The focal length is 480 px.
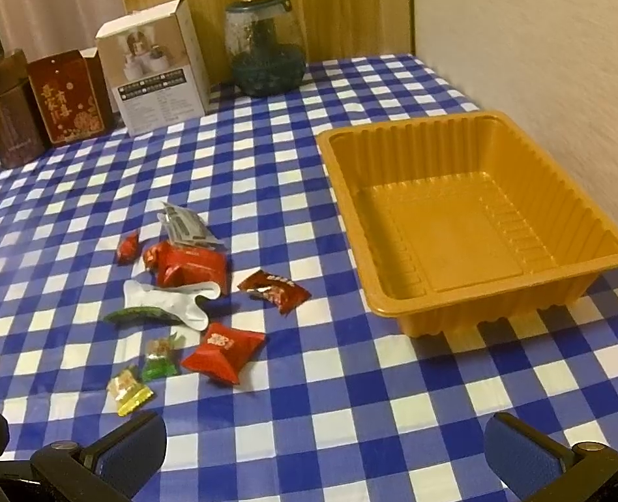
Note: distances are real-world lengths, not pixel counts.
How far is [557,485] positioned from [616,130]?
17.08 inches

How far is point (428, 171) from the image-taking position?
0.54 meters

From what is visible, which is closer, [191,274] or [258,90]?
[191,274]

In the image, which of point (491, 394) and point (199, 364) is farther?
point (199, 364)

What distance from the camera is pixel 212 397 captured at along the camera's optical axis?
34.9 centimetres

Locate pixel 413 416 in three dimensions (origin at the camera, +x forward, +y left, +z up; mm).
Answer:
(313, -71, -112)

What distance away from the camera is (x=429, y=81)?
76.4cm

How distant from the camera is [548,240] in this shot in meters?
0.42

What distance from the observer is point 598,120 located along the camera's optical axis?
1.354ft

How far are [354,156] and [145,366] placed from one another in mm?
306

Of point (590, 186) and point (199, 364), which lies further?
point (590, 186)

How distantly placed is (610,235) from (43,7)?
1.80 metres

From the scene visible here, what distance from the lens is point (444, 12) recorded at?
0.71 m

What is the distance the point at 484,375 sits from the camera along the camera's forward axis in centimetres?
33.0

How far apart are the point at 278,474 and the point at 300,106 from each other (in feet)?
1.90

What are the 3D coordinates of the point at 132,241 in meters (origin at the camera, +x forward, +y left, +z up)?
(0.504, 0.191, 0.013)

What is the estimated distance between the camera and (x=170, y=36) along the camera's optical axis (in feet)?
2.20

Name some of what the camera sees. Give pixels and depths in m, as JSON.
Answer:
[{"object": "red packet", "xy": [223, 352], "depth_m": 0.350}, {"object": "yellow candy", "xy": [126, 390], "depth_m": 0.352}, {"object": "empty orange tray", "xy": [497, 311], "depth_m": 0.355}, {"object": "dark red wrapper", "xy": [275, 290], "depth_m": 0.413}]
